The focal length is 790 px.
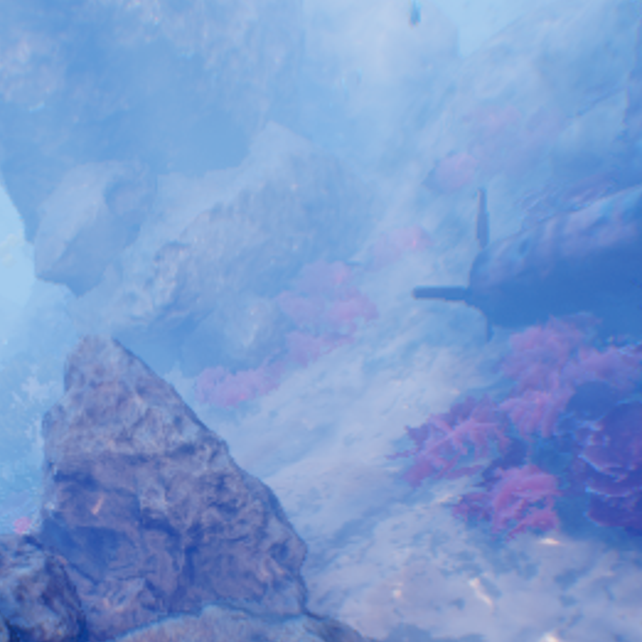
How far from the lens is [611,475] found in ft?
30.6

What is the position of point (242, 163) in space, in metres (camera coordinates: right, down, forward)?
(-2.10, -3.66, 20.57)

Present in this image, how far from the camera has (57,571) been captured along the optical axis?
6.91 meters

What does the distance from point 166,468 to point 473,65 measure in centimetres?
1817

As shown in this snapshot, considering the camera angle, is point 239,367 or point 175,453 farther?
point 239,367

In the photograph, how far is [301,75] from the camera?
92.8 ft

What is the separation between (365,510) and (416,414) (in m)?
2.54

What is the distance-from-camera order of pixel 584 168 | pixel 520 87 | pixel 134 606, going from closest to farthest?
1. pixel 134 606
2. pixel 584 168
3. pixel 520 87

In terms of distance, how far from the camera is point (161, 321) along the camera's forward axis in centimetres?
1782

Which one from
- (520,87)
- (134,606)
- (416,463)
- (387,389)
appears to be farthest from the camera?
(520,87)

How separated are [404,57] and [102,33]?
1306 centimetres

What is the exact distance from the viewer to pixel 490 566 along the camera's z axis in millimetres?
9643

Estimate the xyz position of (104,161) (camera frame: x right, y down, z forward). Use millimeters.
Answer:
(-5584, -3936, 20589)

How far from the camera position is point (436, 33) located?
2987 cm

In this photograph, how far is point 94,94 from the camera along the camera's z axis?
63.3 ft

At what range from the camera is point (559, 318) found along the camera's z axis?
1378 cm

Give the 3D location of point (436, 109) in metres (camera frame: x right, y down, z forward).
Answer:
(2.80, -5.39, 24.37)

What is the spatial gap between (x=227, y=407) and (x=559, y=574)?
883cm

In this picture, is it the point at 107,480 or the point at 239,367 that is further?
the point at 239,367

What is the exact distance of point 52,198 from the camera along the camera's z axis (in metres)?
19.6

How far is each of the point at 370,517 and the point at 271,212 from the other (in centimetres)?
993

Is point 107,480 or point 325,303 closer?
point 107,480

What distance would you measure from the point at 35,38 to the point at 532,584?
50.5ft
